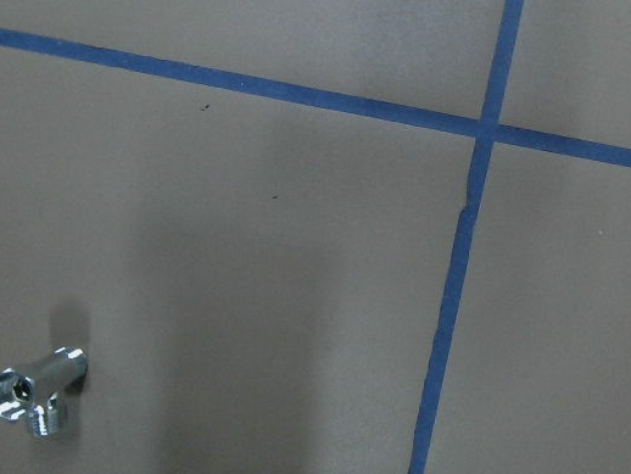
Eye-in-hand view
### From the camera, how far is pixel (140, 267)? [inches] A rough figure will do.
13 inches

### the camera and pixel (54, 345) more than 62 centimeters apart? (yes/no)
no

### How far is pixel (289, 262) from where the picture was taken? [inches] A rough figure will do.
13 inches

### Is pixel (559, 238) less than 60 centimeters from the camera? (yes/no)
yes

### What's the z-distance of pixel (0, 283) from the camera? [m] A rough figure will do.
0.34 meters

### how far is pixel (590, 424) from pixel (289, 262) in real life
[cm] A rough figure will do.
19 centimeters

